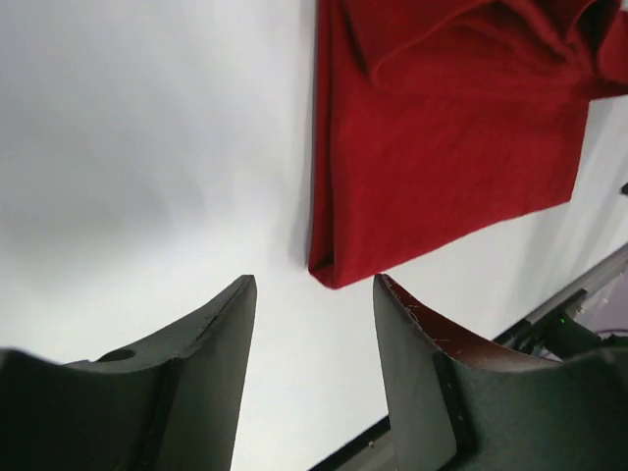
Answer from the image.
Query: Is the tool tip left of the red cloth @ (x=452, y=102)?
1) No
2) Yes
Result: 2)
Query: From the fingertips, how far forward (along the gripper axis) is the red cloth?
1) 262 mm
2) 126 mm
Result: 2)
